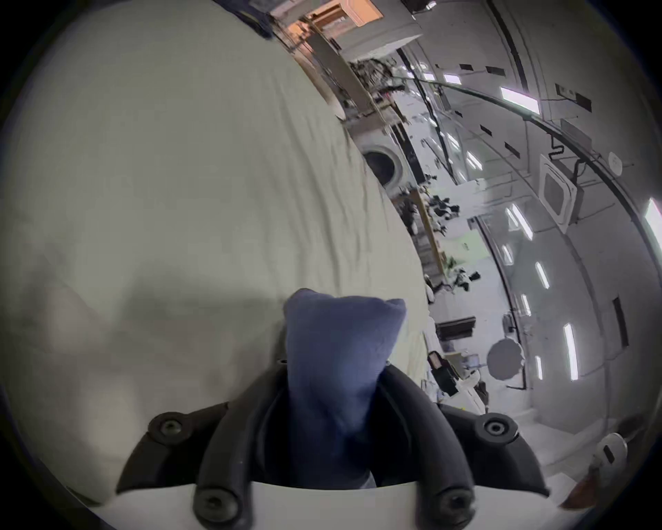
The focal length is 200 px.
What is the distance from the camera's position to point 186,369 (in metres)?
0.122

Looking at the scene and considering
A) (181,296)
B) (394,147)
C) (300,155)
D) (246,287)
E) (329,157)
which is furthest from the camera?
(394,147)

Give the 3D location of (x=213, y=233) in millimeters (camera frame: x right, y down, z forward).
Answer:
(-120, -33, 177)

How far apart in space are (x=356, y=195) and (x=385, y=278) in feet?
0.901

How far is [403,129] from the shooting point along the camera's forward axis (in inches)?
44.06

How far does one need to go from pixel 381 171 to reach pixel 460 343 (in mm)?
7695

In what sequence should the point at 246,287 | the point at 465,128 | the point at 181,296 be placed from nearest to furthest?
the point at 181,296 < the point at 246,287 < the point at 465,128

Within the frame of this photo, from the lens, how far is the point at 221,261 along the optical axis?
7.06 inches

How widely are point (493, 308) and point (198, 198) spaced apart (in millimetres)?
8938

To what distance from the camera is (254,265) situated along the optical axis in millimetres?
214

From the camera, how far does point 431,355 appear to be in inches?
16.13

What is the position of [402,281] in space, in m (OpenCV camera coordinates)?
(0.301, 0.068, 0.793)

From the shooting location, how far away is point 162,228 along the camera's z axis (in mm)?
130

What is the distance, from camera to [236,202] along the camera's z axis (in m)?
0.207

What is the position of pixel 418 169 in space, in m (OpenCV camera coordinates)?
(0.702, -0.767, 1.359)

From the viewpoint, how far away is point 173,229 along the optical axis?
139 mm

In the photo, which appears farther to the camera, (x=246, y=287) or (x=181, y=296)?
(x=246, y=287)

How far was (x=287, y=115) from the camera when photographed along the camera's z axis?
339 millimetres

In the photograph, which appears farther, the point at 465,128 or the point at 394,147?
the point at 465,128

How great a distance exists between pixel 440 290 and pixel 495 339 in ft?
15.324

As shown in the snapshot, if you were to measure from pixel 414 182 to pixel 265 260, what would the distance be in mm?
1610

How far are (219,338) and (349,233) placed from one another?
14.37 inches

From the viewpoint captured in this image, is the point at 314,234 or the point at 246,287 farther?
the point at 314,234
